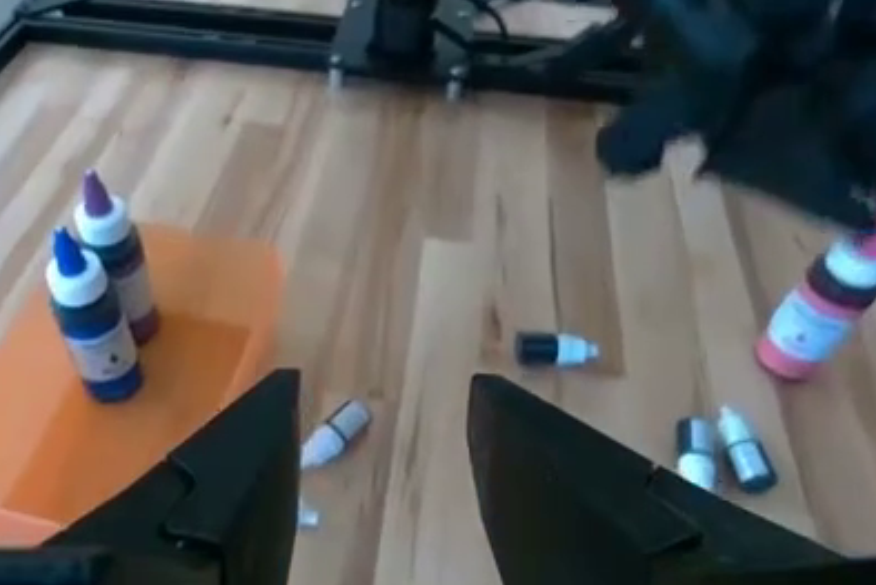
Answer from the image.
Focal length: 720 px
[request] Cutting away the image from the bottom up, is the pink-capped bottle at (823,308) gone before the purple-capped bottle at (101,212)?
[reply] yes
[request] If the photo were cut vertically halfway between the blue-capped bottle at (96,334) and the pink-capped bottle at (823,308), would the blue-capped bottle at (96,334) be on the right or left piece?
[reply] left
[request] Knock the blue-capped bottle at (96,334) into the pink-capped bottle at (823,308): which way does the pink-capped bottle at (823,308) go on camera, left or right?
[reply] right
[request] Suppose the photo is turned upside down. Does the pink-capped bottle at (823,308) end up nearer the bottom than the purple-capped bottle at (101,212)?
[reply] no
